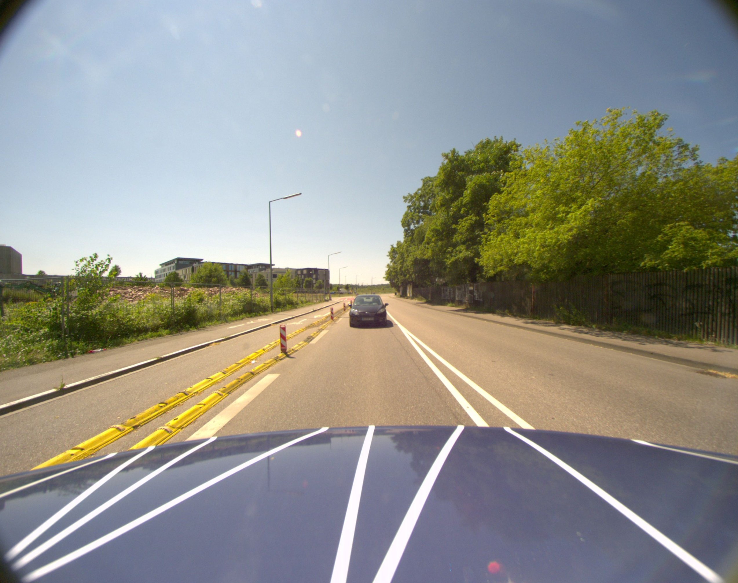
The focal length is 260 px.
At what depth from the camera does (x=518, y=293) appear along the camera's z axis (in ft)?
49.5

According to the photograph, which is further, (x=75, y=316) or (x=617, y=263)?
(x=617, y=263)

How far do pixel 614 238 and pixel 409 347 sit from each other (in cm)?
811

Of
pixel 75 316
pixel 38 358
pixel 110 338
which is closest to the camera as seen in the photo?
pixel 38 358

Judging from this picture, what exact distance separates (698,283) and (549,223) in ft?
14.1

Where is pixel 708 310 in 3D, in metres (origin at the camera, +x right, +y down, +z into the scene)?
(9.26, 0.52, 7.04)

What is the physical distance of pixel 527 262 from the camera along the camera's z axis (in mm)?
10574

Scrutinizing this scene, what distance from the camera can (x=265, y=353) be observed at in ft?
23.8

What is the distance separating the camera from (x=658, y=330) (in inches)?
321

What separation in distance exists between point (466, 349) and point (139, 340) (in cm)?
1050

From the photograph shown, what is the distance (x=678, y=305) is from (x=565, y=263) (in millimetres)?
3097

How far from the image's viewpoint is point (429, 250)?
22.0 metres

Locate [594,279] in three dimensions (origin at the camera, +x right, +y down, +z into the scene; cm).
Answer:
(897, -46, 1033)

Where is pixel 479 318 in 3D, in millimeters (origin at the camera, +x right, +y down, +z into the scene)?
(6464, 1562, 15227)

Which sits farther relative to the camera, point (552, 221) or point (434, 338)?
point (552, 221)

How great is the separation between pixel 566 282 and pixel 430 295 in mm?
23206

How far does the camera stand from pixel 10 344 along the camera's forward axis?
7176 mm

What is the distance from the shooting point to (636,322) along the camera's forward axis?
8.81m

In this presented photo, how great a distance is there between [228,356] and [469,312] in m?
15.7

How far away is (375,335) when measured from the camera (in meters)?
10.1

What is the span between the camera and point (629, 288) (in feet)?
29.6

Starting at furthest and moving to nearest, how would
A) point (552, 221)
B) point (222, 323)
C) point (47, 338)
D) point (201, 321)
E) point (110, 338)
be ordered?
point (222, 323), point (201, 321), point (552, 221), point (110, 338), point (47, 338)

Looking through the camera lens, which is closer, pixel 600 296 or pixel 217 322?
pixel 600 296
